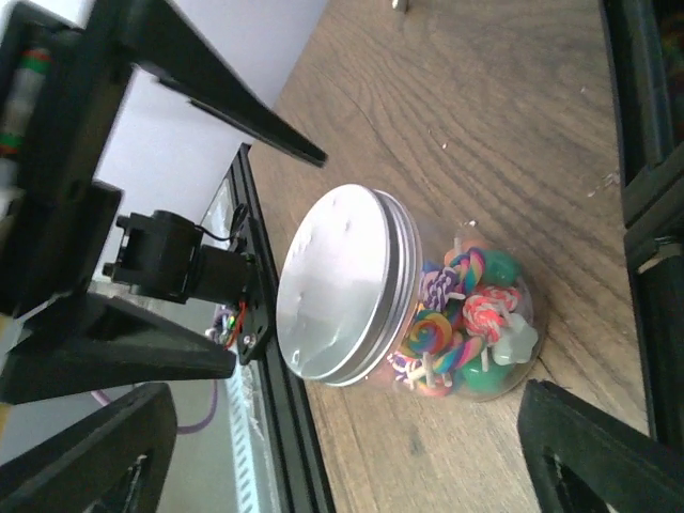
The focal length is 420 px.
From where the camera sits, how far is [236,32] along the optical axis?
598 mm

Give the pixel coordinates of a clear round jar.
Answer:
(512, 340)

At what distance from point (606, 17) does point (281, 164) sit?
1.310 ft

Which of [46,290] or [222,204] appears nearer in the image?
[46,290]

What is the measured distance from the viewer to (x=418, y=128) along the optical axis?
0.32 m

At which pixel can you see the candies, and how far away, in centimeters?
[470,322], 18.5 centimeters

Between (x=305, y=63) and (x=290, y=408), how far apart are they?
1.445ft

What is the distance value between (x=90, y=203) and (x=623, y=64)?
22.1 centimetres

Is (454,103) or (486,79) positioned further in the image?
(454,103)

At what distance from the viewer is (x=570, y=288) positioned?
7.56 inches

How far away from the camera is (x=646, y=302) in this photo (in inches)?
5.26

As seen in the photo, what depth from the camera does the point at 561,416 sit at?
0.258 feet

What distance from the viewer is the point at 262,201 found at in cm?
55.0

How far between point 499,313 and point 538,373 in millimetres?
39

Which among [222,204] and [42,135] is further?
[222,204]

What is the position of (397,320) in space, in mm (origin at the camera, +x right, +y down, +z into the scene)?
(20, 22, 147)

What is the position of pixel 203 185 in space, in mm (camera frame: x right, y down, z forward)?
(-244, -127, 745)

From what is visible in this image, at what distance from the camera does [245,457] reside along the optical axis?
0.40 m

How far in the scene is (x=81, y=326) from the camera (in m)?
0.16
